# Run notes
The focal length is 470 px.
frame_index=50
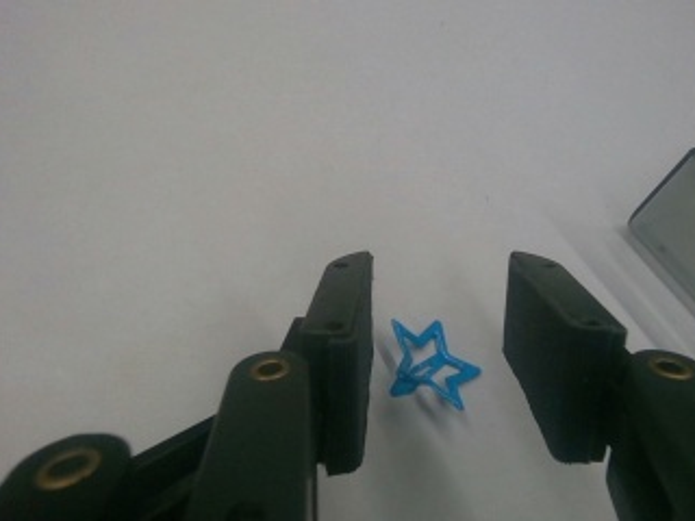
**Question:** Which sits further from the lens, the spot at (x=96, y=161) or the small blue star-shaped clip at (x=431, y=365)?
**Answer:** spot at (x=96, y=161)

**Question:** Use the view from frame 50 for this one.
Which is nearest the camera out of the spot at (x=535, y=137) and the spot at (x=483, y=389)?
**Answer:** spot at (x=483, y=389)

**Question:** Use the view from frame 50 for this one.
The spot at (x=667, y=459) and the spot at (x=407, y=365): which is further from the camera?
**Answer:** spot at (x=407, y=365)

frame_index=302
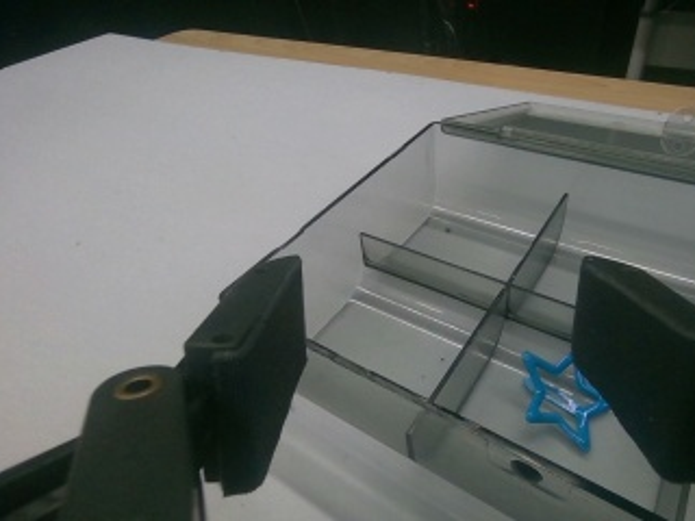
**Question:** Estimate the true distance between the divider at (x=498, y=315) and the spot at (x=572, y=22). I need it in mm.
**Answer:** 1811

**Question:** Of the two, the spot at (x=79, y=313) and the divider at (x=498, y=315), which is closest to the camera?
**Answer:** divider at (x=498, y=315)

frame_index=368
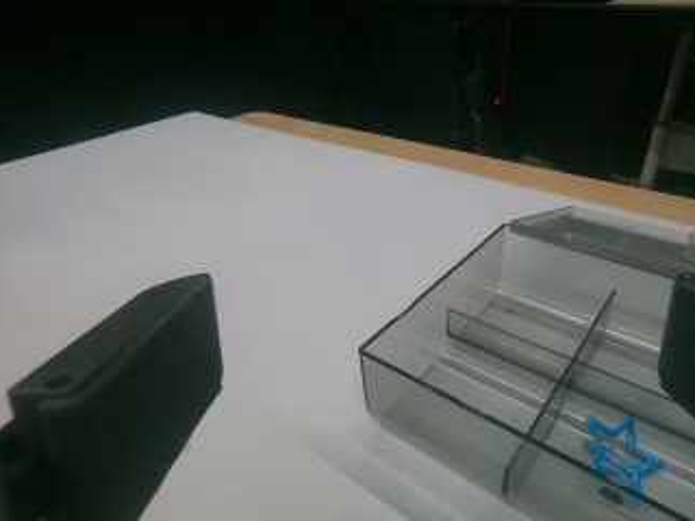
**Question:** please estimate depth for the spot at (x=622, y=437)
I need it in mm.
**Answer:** 171

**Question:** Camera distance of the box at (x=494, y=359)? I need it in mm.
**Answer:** 211

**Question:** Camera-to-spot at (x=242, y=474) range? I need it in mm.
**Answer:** 184

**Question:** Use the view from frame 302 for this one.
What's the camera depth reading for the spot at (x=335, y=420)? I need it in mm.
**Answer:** 151

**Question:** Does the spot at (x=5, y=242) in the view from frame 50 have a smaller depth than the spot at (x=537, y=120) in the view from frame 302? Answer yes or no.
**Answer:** yes

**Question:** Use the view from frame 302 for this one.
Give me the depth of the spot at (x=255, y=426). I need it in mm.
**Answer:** 69

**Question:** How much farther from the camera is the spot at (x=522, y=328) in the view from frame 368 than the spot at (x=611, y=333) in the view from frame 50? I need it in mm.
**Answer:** 174

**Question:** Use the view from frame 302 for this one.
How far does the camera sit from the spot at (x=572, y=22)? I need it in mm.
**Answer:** 1570

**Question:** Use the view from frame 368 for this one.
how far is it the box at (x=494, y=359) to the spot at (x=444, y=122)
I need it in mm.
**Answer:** 1817

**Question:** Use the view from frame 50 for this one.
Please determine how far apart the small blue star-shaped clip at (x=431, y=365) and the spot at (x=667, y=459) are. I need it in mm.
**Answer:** 86

